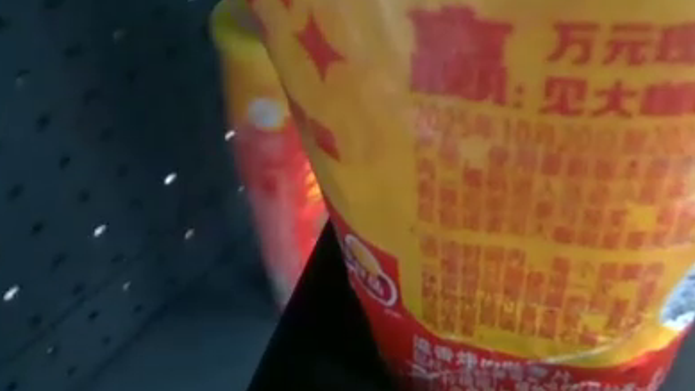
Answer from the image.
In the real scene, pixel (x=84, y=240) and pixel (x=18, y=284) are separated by 4 cm, point to point.
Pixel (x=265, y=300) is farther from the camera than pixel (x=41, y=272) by 9 cm.
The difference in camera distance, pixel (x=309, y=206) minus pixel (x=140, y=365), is -5 cm.
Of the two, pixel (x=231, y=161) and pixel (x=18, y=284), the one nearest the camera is pixel (x=18, y=284).
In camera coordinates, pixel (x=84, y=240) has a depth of 33 cm.
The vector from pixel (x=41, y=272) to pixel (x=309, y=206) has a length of 13 cm.
